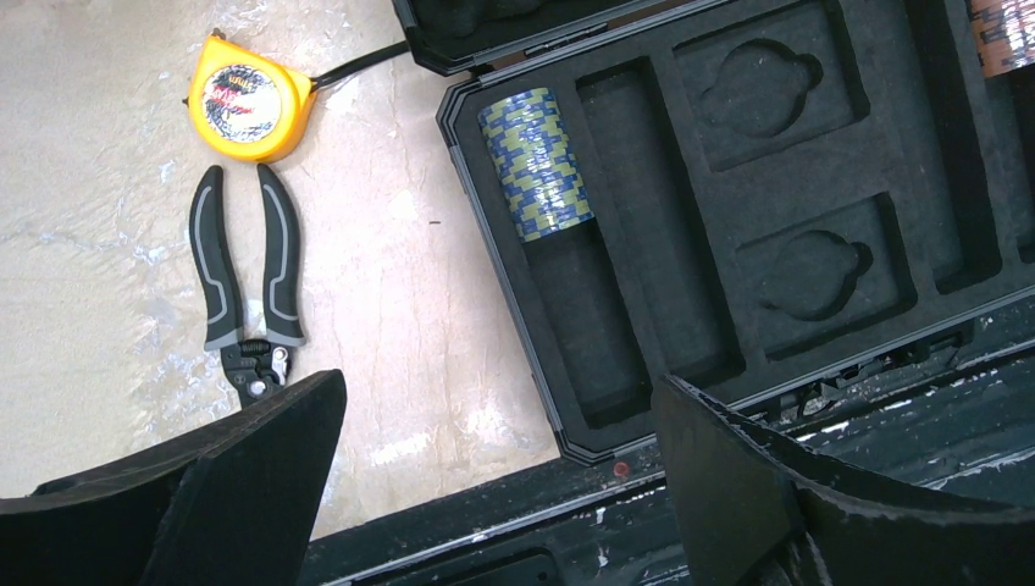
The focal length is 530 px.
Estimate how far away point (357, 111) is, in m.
0.302
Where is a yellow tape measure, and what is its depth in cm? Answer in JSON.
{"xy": [253, 97], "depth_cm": 27.8}
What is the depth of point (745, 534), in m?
0.086
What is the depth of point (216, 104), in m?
0.277
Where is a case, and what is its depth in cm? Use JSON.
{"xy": [803, 145], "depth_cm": 27.3}
